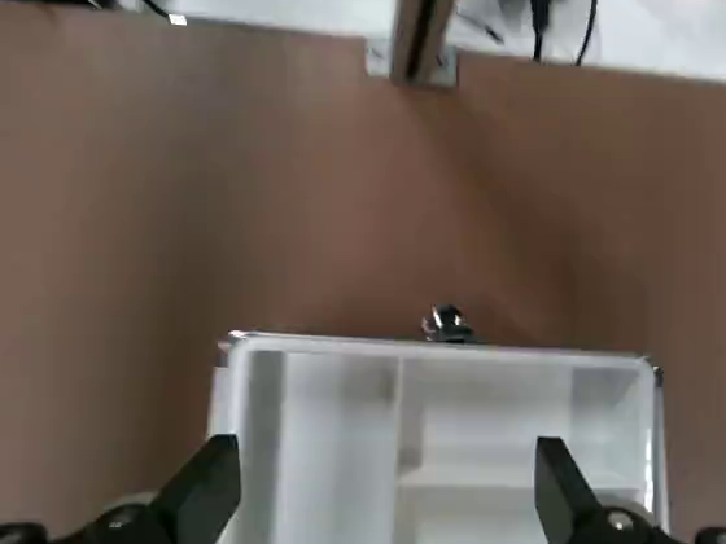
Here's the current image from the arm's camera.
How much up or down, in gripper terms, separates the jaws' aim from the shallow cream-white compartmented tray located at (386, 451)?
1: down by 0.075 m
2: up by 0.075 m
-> 1
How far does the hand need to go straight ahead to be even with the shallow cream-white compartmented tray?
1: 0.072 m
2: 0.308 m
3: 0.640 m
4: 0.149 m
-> 4
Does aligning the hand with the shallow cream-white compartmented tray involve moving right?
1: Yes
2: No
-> 2
